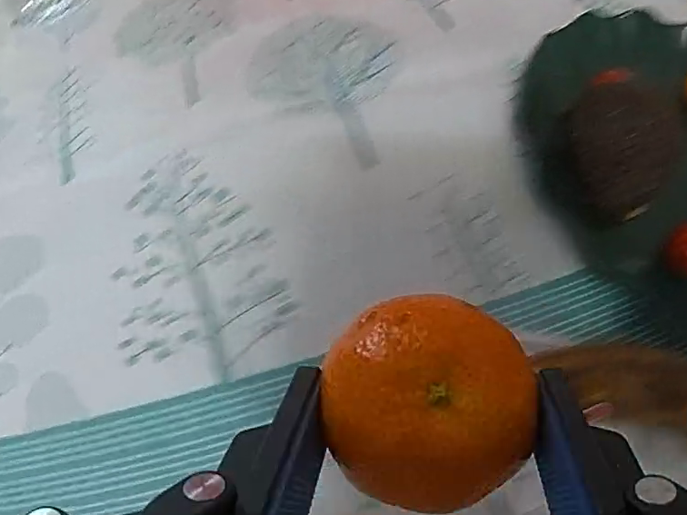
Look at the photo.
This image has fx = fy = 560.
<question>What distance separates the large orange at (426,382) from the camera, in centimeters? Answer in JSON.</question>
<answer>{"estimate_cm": 9.9}</answer>
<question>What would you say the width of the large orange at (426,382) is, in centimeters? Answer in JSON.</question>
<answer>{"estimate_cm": 4.2}</answer>
